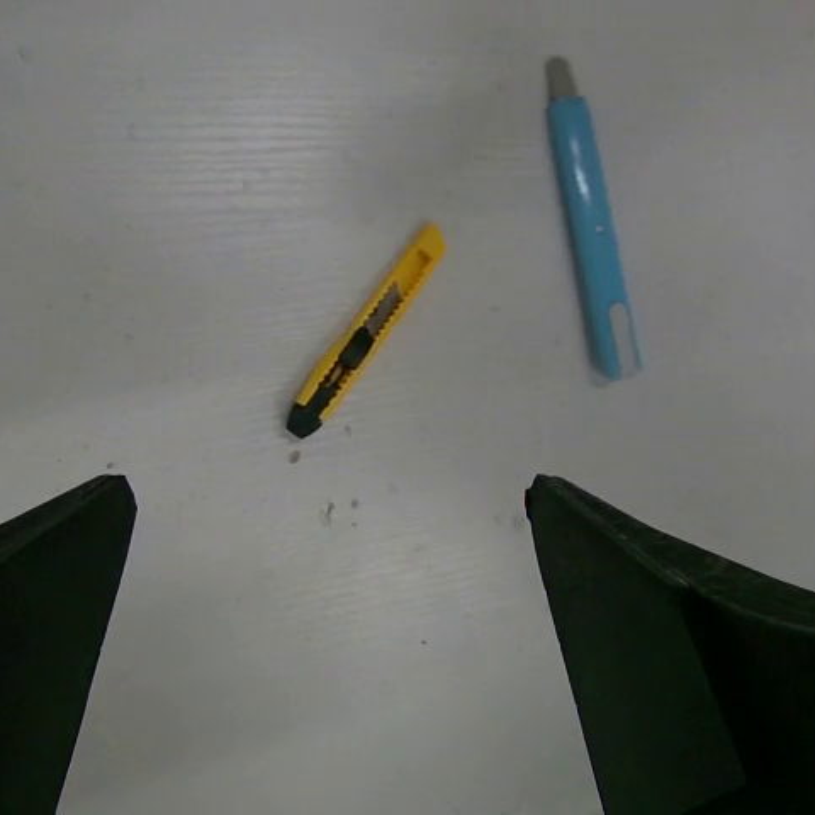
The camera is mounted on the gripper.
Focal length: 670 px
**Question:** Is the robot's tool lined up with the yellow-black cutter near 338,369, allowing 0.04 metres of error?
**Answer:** No

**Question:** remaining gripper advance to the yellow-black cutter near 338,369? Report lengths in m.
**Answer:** 0.099 metres along the approach axis.

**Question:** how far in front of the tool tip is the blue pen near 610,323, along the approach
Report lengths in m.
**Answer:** 0.135 metres ahead.

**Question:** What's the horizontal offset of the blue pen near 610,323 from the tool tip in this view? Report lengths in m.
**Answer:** It comes to 0.119 metres to the right.

